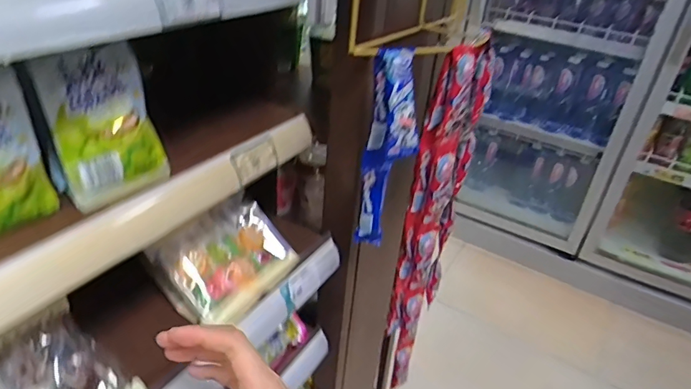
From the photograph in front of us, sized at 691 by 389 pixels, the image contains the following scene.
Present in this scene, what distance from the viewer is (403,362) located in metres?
0.796

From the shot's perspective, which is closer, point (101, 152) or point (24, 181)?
point (24, 181)

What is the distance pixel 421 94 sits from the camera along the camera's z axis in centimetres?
70.9

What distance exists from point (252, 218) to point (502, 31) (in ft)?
5.029

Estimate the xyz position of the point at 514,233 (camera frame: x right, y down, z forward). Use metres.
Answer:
(0.679, 0.156, 1.898)

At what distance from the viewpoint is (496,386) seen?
1592 mm

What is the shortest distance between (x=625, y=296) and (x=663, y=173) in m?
0.473

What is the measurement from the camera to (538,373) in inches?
61.39

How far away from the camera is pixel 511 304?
178.7cm

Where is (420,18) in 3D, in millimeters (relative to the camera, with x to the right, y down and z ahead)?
(94, -221, 594)

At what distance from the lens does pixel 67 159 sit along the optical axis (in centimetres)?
36.9

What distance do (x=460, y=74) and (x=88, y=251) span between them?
0.427 m

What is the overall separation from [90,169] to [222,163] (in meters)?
0.130

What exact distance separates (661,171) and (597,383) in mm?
793

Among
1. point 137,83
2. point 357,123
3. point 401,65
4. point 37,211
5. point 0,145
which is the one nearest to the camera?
point 0,145

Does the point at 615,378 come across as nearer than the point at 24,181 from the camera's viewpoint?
No

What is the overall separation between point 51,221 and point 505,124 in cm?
172.4

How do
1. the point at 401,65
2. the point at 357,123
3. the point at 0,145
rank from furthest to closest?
the point at 357,123, the point at 401,65, the point at 0,145

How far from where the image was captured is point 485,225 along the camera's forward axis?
1.925 m

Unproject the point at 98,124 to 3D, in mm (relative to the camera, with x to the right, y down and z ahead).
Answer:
(-197, -55, 376)

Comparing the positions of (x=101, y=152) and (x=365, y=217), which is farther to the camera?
(x=365, y=217)

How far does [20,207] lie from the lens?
34.5 centimetres

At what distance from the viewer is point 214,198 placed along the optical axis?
48.9 centimetres
